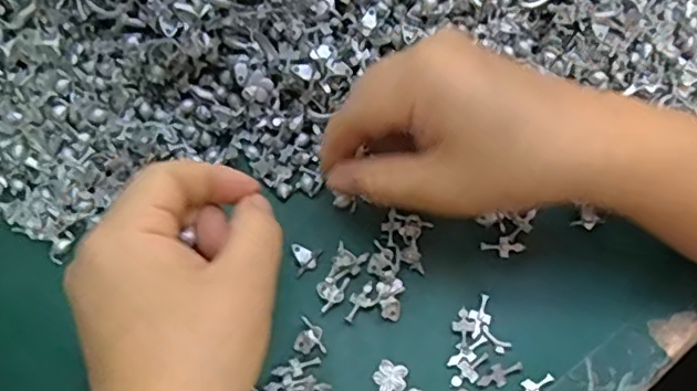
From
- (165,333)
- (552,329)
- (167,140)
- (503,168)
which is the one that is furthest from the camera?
(167,140)

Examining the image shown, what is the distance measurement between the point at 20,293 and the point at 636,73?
1.038 ft

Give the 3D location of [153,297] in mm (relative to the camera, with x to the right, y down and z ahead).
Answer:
(-63, 34, 215)

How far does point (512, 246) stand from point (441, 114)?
0.099m

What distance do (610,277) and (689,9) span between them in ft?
0.476

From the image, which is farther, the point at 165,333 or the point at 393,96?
the point at 393,96

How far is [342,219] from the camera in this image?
316 mm

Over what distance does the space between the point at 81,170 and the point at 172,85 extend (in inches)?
2.32

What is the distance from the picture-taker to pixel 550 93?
247mm

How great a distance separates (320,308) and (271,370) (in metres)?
0.034

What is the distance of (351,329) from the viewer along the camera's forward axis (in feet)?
0.961

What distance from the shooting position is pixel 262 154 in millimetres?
328

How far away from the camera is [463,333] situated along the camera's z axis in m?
0.290

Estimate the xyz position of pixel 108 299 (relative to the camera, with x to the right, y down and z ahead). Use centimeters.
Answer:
(-7.7, 3.4, 21.5)

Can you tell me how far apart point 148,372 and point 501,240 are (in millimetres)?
172

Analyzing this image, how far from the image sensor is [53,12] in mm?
298

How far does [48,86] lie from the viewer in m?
0.310

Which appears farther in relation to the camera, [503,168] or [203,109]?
[203,109]

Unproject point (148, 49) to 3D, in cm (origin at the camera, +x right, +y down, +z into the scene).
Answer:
(-9.1, -6.7, 30.6)

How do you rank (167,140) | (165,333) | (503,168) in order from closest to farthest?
1. (165,333)
2. (503,168)
3. (167,140)

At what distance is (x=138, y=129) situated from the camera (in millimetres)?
315

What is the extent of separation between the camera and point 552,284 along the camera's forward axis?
301 mm

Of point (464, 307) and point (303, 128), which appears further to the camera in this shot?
point (303, 128)
